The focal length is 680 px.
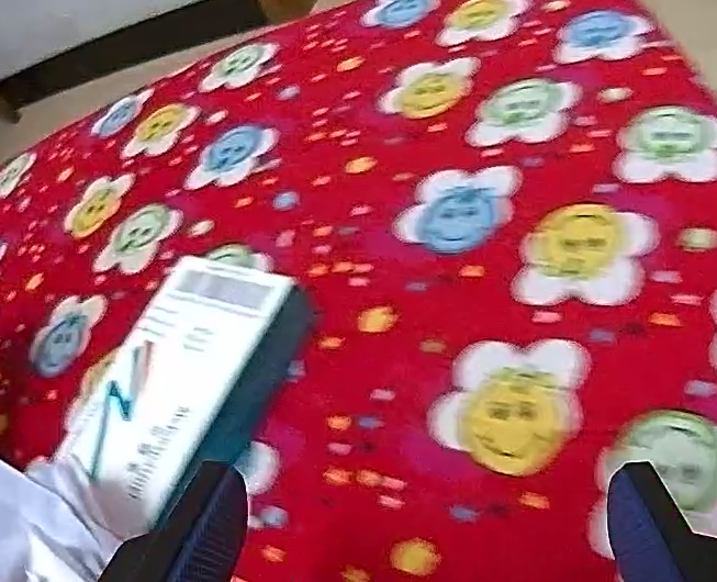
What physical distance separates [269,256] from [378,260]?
43 mm

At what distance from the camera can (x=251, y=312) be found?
19.3 centimetres

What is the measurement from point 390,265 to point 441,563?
0.312 feet

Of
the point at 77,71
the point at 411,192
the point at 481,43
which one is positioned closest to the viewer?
the point at 411,192

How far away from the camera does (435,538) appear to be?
0.498ft

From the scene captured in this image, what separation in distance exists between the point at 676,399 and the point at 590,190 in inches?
2.97

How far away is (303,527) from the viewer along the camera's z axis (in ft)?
0.549

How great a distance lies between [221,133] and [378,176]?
0.308ft

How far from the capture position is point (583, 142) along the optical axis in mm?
211

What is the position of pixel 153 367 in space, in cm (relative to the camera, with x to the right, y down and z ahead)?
(-6.1, 2.2, 19.5)

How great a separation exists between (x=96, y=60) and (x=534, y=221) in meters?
1.904

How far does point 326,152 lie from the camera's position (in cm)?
26.0

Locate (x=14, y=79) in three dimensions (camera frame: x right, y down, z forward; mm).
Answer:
(-1108, -664, 1893)

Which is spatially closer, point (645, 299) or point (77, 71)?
point (645, 299)

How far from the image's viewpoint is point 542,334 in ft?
0.568

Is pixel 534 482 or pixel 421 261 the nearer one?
pixel 534 482

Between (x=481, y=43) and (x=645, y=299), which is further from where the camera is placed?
(x=481, y=43)

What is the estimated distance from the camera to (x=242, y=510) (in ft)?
0.370

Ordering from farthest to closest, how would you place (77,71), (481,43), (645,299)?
(77,71) > (481,43) > (645,299)

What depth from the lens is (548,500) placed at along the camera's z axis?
5.76 inches

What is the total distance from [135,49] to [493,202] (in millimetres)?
1795

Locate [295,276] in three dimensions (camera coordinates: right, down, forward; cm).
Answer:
(-2.1, -0.5, 22.3)

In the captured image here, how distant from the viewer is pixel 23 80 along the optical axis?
189.1 centimetres
